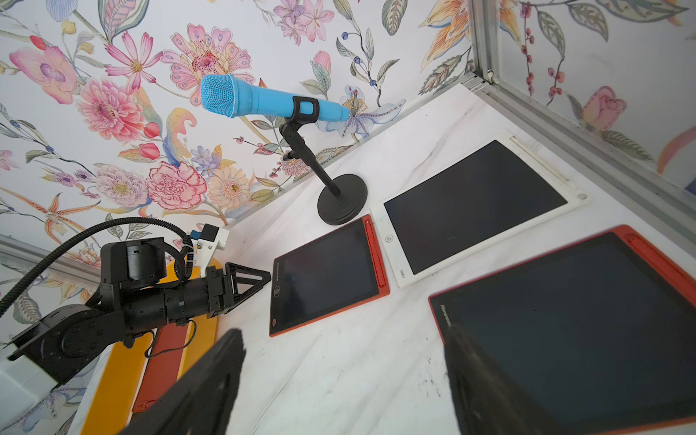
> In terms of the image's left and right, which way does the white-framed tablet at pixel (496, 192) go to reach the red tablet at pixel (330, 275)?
Left.
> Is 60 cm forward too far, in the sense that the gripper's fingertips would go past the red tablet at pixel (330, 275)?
Yes.
